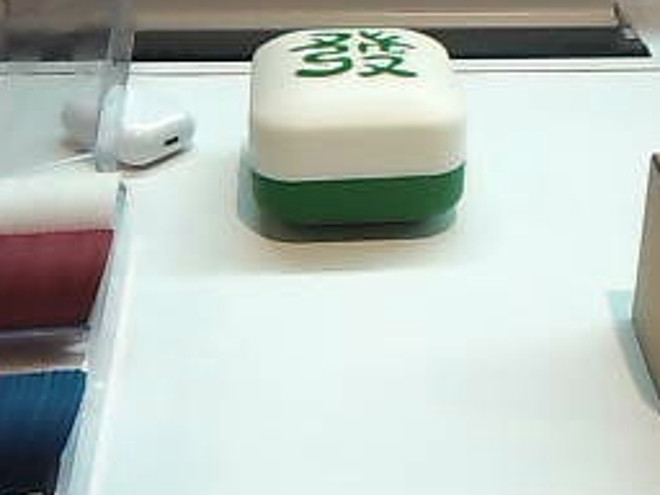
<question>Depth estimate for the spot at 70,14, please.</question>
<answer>687mm</answer>
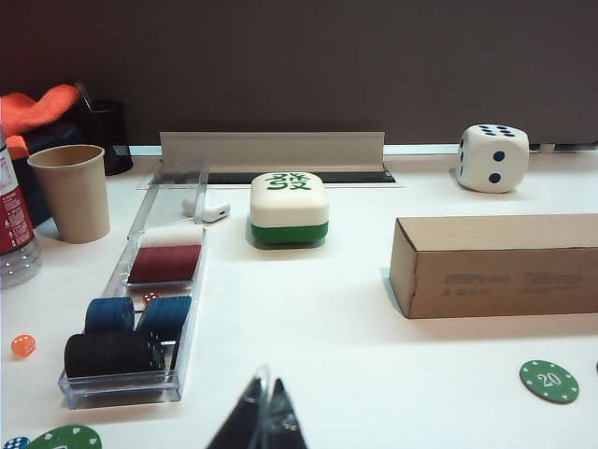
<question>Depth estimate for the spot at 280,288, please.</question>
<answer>404mm</answer>
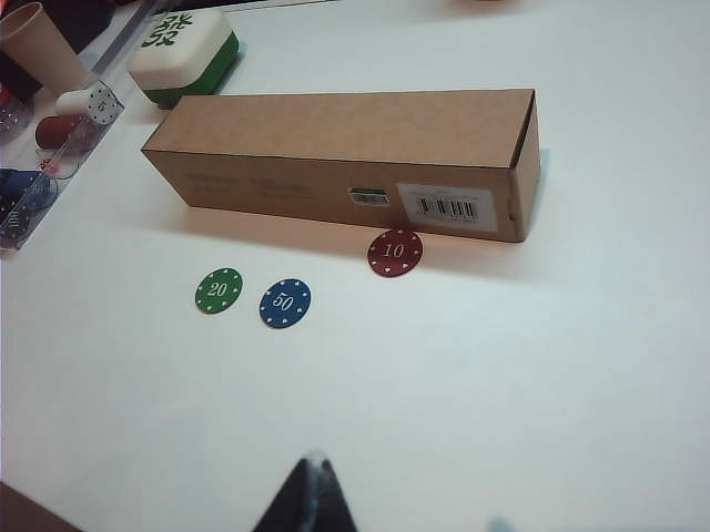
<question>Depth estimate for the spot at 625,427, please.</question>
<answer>246mm</answer>
